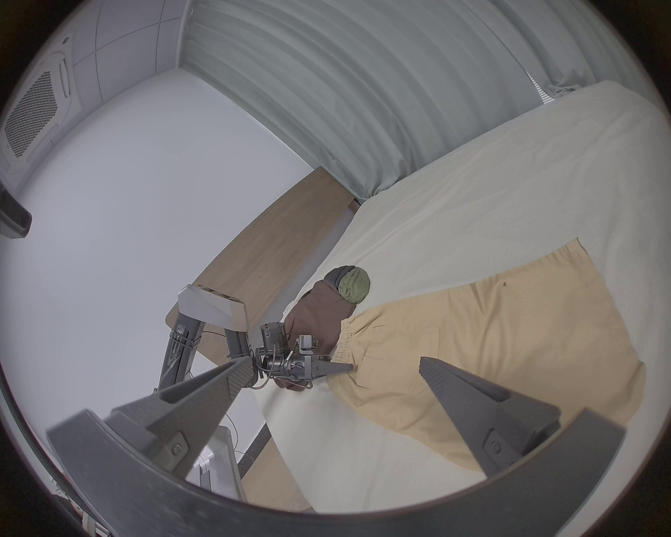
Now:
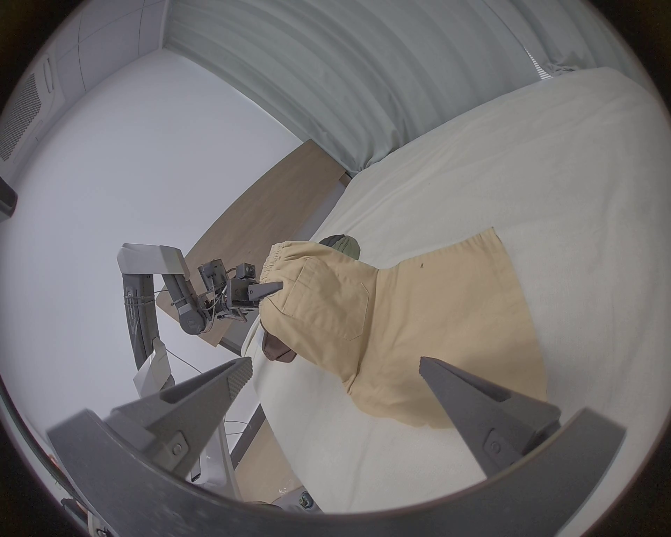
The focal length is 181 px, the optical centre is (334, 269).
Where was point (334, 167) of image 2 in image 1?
[343, 194]
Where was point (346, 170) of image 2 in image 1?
[355, 197]
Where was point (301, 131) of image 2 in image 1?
[311, 158]
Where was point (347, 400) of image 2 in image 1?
[359, 429]
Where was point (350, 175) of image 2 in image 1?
[359, 202]
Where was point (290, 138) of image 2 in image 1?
[301, 165]
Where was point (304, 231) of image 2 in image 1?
[313, 257]
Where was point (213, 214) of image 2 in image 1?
[226, 238]
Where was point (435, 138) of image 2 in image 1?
[442, 168]
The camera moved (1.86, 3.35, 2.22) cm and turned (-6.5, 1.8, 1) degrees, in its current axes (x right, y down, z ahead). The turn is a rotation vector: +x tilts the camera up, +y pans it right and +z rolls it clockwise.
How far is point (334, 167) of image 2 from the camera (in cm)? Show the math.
In image 1: (343, 194)
Lens distortion: too large to triangulate
Depth by eye ≈ 130.3 cm
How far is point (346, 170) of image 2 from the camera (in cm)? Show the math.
In image 1: (355, 197)
Lens distortion: too large to triangulate
Depth by eye ≈ 135.2 cm
